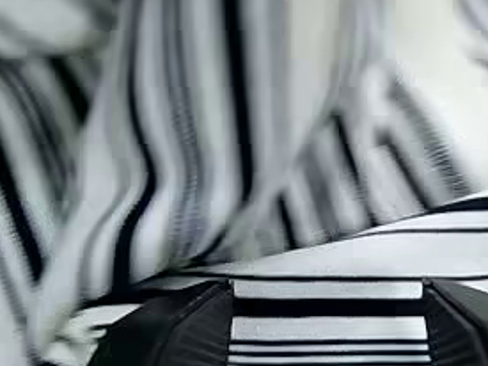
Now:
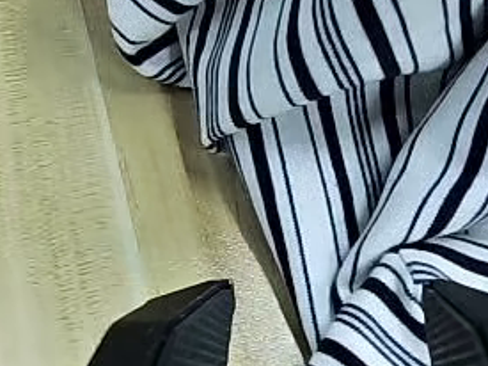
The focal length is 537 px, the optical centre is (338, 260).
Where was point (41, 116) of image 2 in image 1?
out of view
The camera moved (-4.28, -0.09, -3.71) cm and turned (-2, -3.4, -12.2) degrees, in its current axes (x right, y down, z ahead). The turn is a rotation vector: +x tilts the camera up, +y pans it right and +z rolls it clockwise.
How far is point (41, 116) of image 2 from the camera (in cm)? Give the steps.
Same point in image 1: out of view, so can't triangulate
Depth by eye ≈ 15.6 cm
